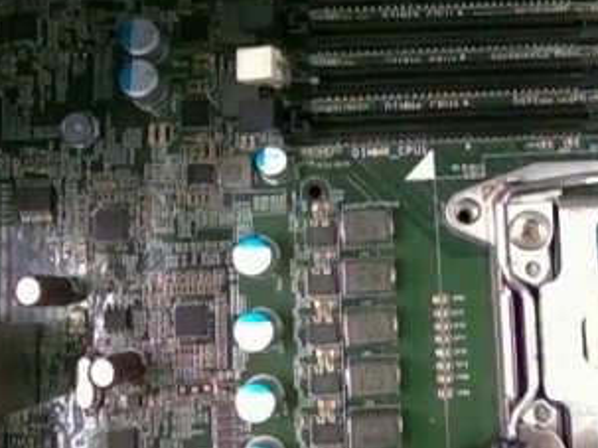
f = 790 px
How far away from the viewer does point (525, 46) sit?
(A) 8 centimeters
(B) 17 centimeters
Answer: B
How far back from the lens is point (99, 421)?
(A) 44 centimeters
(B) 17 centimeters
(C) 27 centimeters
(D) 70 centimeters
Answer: B
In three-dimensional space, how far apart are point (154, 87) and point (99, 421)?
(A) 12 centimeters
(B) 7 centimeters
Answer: B
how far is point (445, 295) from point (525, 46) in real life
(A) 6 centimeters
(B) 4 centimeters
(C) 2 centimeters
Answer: A
